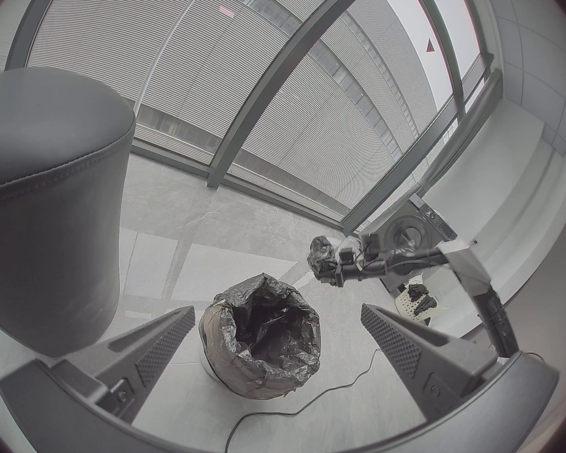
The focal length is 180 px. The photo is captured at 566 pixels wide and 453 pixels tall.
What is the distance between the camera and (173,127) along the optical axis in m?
0.731

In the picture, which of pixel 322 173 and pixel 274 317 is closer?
pixel 274 317

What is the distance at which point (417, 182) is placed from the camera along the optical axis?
1643 mm

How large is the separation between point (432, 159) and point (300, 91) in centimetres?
173.7

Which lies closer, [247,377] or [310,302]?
[247,377]

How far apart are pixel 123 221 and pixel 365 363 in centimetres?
117.7

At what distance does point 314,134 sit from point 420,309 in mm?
1589

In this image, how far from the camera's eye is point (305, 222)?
143.3 centimetres

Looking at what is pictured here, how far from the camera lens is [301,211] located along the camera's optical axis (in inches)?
57.65

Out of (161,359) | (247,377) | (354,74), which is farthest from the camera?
(354,74)

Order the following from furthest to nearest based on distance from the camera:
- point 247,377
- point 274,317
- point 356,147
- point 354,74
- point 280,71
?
point 356,147, point 354,74, point 280,71, point 274,317, point 247,377

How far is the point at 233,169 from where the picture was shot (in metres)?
1.038

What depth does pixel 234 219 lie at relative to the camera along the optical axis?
0.884 m

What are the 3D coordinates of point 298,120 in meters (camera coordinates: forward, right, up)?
(0.941, 0.093, 0.624)

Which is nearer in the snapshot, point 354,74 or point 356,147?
point 354,74

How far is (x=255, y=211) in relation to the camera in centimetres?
106.8

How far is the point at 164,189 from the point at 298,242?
0.822 m

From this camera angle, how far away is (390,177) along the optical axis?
61.48 inches

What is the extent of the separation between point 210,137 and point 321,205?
3.588 ft

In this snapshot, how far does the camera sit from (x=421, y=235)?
137.8cm

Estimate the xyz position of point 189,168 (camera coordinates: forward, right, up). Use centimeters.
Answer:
(86.9, -51.5, 31.9)

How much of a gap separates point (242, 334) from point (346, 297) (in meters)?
0.828

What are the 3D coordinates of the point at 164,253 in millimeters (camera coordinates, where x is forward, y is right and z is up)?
(508, -391, -92)
